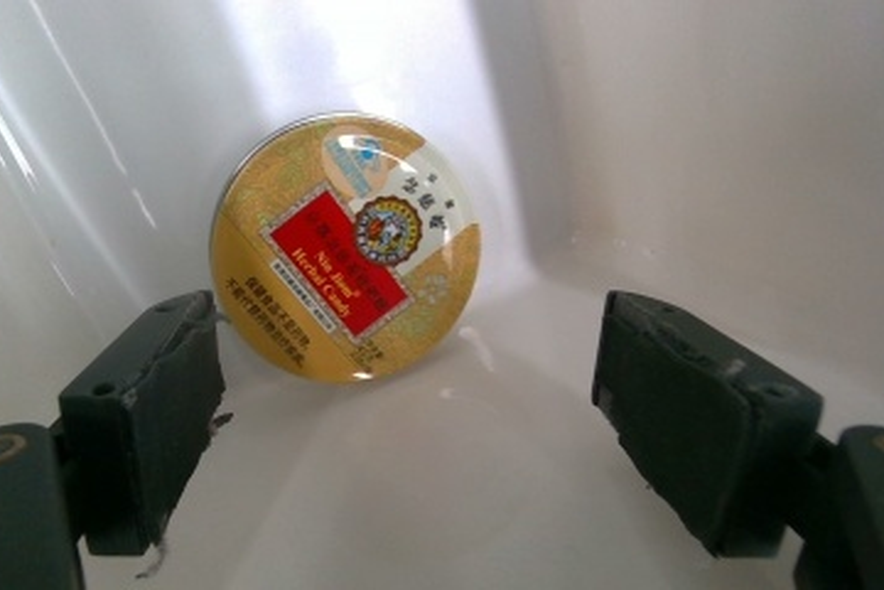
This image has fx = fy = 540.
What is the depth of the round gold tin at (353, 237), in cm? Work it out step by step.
Actual size ≈ 6.7 cm
Edges: (249, 342), (436, 155)
Size in pixels = √((436 - 249)² + (342 - 155)²) = 264 px
Distance from the camera = focal length · actual size / size in pixels = 540 · 6.7 / 264 = 13.7 cm
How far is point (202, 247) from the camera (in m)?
0.151
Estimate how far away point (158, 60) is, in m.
0.135
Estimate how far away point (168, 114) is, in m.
0.139
